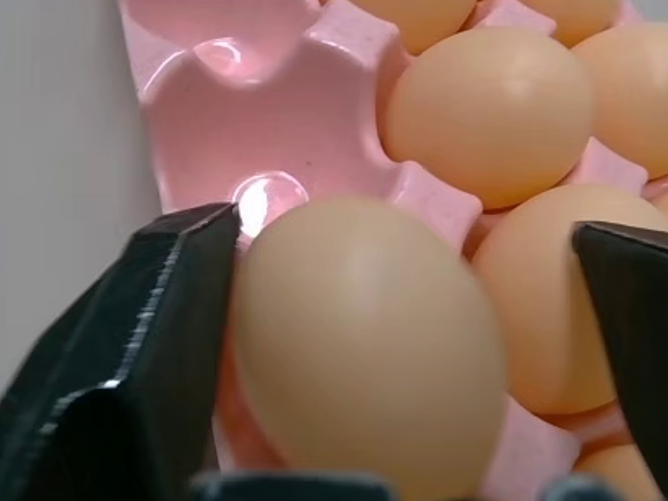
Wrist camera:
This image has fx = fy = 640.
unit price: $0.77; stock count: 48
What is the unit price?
The unit price is $0.77.
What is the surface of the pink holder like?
It is smooth and glossy, with bright reflections in its hollows.
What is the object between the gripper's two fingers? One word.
Egg
Where along the depth axis is the spot at pixel [267, 26], counting from the camera, in millimetres?
153 mm
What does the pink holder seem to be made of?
Glazed ceramic or shiny plastic
